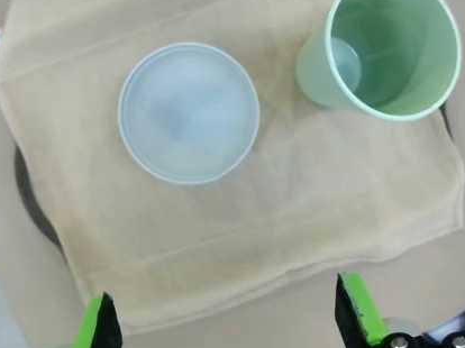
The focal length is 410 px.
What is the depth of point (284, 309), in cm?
40.5
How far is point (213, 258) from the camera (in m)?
0.380
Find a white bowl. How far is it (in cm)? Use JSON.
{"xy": [190, 113], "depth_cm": 35.1}
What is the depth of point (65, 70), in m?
0.363
